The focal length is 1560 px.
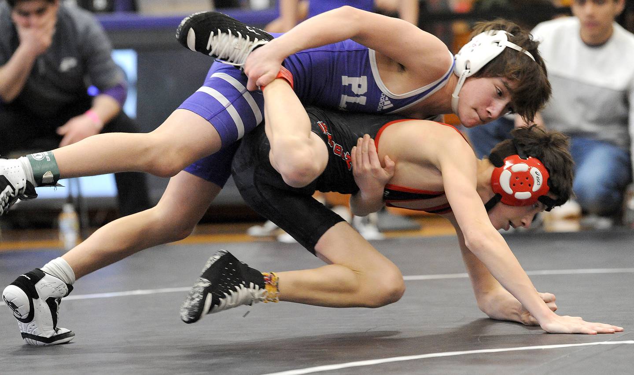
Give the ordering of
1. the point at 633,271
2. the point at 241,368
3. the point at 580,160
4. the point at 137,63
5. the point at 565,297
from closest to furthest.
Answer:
the point at 241,368 < the point at 565,297 < the point at 633,271 < the point at 580,160 < the point at 137,63

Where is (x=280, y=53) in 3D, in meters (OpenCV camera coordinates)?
(-0.10, -0.38, 4.37)

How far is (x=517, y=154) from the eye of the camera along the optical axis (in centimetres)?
452

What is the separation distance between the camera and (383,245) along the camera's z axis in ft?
26.9

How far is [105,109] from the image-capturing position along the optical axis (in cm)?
819

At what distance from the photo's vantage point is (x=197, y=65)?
1040 centimetres

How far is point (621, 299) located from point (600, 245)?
2.76 metres

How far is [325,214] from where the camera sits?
460 centimetres

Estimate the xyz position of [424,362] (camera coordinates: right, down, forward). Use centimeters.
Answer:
(25, 40, 356)

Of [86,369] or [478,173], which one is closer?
[86,369]

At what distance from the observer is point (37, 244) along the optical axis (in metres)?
9.49

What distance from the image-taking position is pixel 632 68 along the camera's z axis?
8617 millimetres

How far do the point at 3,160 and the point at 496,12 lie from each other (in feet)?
23.2

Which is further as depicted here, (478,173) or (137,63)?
(137,63)

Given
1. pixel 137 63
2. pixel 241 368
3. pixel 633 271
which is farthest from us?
pixel 137 63

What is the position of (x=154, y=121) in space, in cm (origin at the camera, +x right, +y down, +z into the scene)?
(-109, -44, 1038)

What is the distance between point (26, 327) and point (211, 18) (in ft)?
3.39

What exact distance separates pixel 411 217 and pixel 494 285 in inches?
238

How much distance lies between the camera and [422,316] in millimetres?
4777

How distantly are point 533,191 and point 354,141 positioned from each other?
0.61 metres

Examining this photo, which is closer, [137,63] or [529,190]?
[529,190]

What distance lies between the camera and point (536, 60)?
4.70 metres

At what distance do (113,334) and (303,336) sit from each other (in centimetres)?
60
